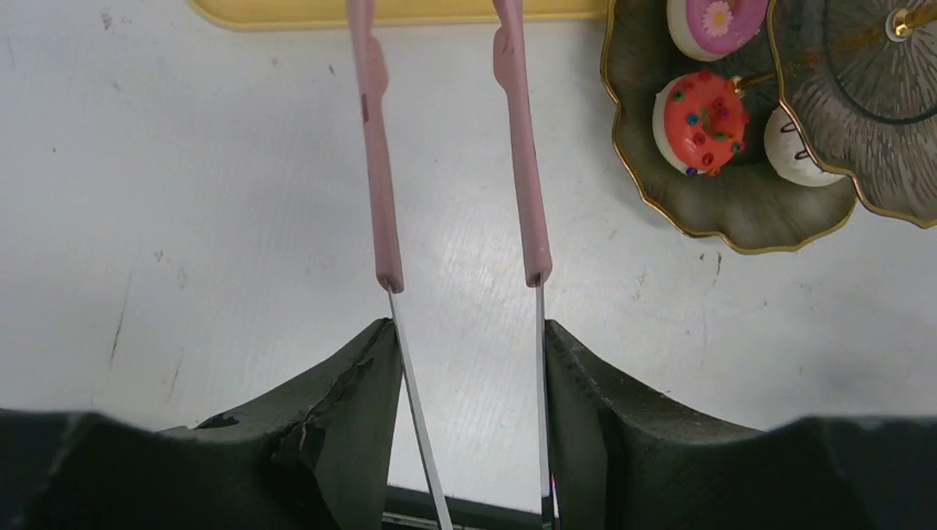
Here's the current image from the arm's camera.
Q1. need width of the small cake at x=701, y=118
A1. Close to 0.065 m.

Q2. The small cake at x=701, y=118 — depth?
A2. 0.318 m.

